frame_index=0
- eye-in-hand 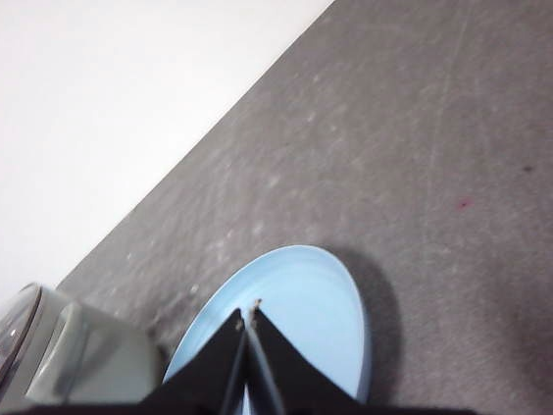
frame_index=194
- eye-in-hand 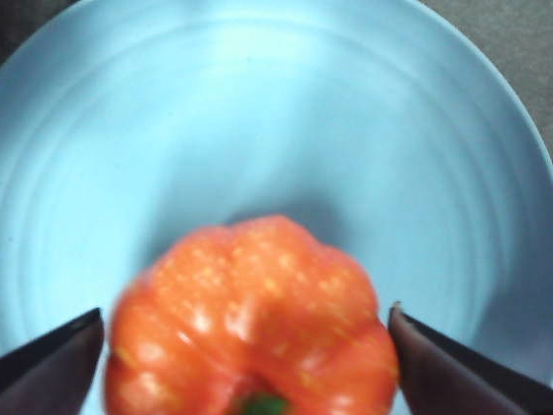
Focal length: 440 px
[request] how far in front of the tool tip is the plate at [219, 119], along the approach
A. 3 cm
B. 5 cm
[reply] B
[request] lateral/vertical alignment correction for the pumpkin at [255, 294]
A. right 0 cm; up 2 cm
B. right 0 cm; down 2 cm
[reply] A
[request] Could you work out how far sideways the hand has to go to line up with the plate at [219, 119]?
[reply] Left 1 cm.
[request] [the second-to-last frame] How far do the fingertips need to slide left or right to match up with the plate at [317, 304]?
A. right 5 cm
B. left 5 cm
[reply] A
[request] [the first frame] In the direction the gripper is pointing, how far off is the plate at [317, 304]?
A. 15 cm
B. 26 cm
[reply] A
